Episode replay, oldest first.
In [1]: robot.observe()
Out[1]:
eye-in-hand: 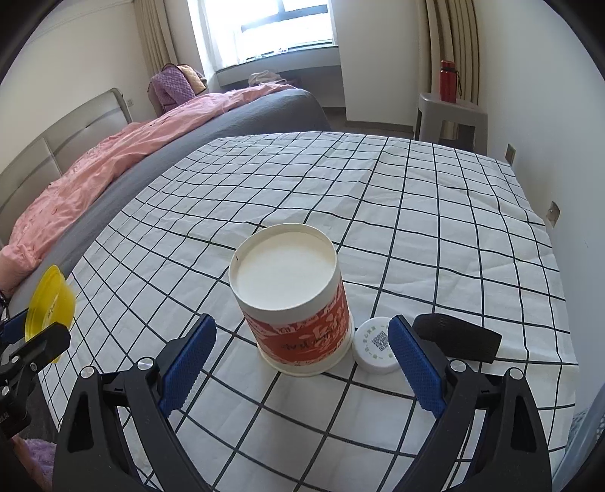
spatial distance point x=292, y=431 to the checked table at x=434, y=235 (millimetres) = 213
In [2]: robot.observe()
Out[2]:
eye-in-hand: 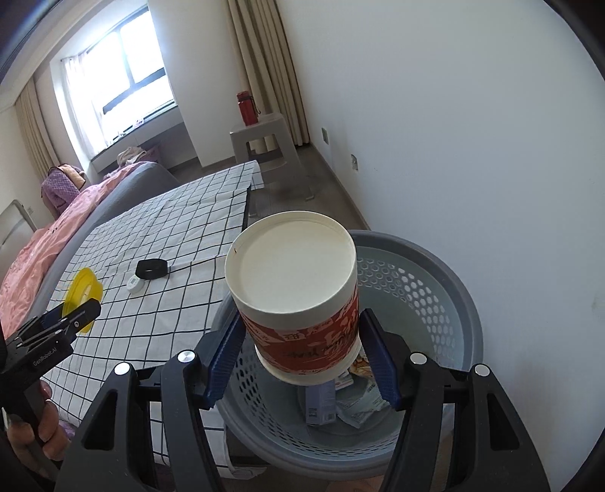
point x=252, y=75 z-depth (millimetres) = 1347
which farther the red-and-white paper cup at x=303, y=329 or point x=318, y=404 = point x=318, y=404
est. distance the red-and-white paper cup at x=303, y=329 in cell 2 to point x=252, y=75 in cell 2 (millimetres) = 1914
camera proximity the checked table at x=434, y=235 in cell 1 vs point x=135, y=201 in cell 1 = checked table at x=434, y=235 in cell 1
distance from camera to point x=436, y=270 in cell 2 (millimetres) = 218
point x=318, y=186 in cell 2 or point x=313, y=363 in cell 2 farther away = point x=318, y=186 in cell 2
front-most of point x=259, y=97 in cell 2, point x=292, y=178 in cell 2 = point x=292, y=178 in cell 2
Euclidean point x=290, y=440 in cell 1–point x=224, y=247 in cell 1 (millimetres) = 195
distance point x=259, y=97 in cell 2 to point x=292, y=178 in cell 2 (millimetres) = 925
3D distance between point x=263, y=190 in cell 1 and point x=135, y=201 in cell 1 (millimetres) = 276
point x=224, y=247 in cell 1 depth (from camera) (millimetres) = 240
